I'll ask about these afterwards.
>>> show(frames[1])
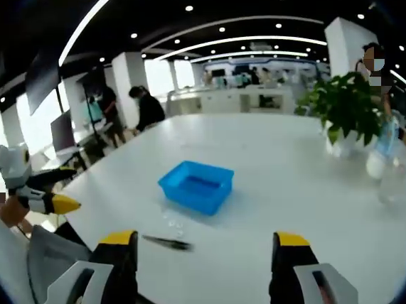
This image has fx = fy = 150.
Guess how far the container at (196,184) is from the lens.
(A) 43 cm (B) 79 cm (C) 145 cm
A
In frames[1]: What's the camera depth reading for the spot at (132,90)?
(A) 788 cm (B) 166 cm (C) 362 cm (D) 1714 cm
B
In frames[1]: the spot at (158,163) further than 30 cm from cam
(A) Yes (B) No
A
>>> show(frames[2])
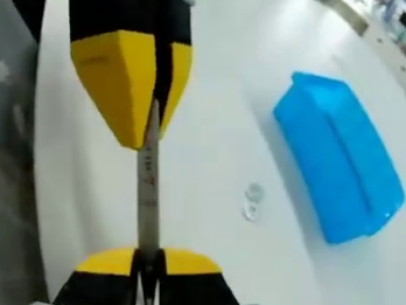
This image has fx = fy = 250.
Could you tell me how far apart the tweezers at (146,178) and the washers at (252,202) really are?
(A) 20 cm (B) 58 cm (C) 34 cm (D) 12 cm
D
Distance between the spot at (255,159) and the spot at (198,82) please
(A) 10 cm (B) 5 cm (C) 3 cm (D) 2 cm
A
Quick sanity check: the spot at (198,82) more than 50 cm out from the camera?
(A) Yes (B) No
B
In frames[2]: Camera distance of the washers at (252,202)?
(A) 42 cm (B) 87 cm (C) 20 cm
C
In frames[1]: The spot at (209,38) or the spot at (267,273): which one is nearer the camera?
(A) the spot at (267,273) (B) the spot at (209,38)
A
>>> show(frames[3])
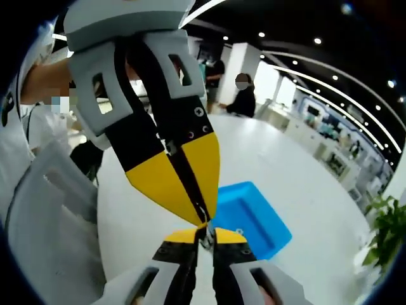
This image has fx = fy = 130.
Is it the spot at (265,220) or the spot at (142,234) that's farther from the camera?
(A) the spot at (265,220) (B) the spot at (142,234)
A
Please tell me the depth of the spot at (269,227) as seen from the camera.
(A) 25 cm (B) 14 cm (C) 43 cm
A
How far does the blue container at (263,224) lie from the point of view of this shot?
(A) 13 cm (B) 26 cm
B
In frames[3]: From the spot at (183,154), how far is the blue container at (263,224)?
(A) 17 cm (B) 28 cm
B
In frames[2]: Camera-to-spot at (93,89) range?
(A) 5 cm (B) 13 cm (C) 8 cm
C
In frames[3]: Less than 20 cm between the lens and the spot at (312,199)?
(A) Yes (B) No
B
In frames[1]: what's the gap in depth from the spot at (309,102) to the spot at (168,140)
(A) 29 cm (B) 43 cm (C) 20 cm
A
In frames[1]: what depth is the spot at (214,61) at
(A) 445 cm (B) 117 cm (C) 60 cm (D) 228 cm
A
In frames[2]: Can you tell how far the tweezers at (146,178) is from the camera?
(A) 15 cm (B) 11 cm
B
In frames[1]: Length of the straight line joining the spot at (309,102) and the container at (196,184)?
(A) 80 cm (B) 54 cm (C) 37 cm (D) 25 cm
B
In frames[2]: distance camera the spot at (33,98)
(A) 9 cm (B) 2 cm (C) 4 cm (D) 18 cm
D
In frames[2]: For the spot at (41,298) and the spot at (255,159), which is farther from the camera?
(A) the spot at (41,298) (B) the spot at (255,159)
B
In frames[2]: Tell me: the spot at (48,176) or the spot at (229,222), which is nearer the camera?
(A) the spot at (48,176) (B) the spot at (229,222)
A
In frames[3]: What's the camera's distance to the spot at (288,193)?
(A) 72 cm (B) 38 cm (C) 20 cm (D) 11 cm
B
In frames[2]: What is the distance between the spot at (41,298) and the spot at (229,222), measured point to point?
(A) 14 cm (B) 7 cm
A
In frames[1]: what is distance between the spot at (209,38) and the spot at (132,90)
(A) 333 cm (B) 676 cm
A
